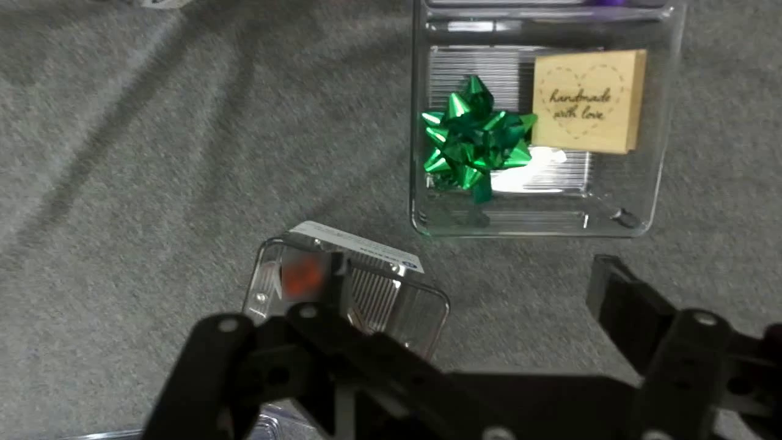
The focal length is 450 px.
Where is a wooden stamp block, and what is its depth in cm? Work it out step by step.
Location: (580, 101)
Edge pixels: (583, 150), (591, 52)
Span in the image = sqrt((591 - 583)^2 + (150 - 52)^2) = 98 px
Physical span: about 5.1 cm
Depth = focal length * physical span / span in the image = 450 * 5.1 / 98 = 23.4 cm
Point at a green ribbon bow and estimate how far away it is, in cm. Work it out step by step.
Location: (476, 137)
Edge pixels: (431, 111), (516, 167)
Span in the image = sqrt((516 - 431)^2 + (167 - 111)^2) = 102 px
Physical span: about 6.1 cm
Depth = focal length * physical span / span in the image = 450 * 6.1 / 102 = 26.9 cm
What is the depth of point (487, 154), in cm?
26.1
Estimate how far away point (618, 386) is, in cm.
9.3
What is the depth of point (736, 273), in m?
0.307
